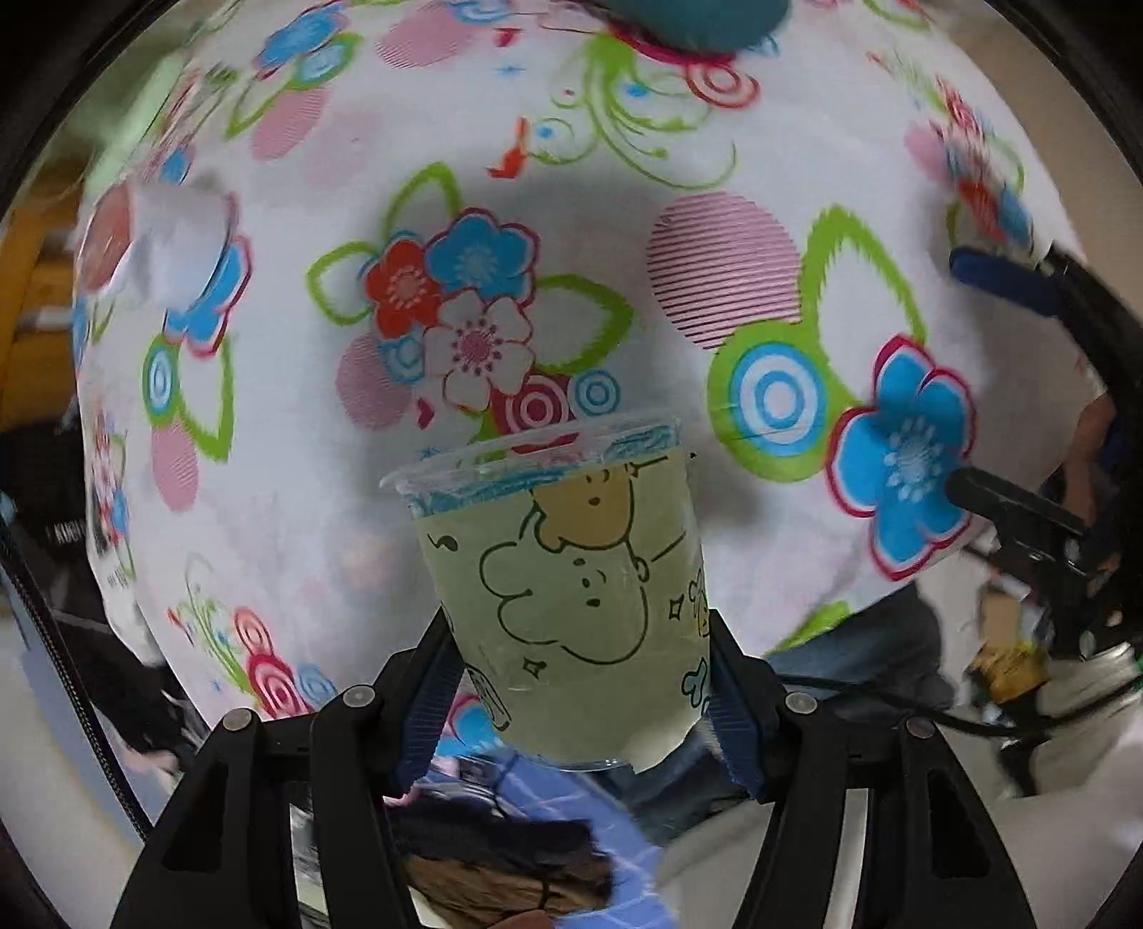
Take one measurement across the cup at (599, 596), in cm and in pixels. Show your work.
Actual size ~ 5.5 cm
Edges: (452, 630), (703, 573)
Size in the image = sqrt((703 - 452)**2 + (630 - 573)**2) = 257 px
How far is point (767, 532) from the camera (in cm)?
14.8
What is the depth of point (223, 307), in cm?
14.9
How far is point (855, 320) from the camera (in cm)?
12.8
